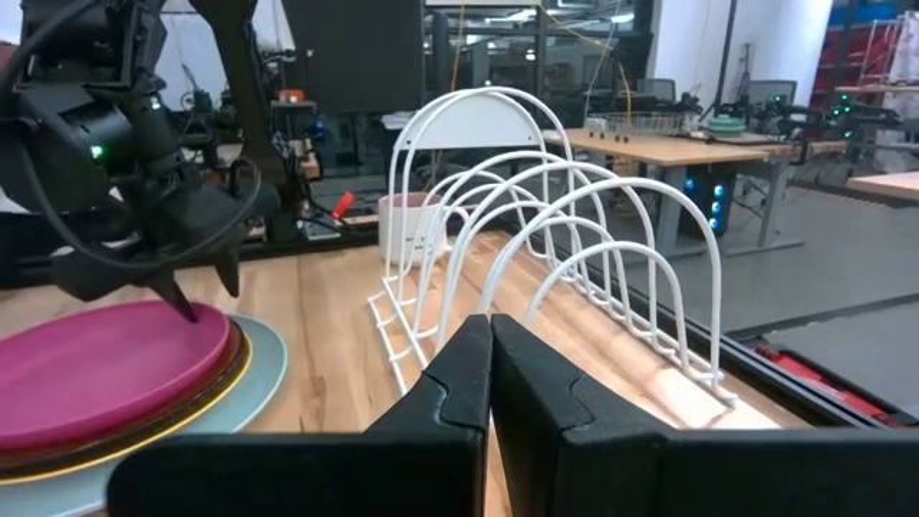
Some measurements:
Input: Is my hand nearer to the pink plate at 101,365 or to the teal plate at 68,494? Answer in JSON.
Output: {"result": "teal plate"}
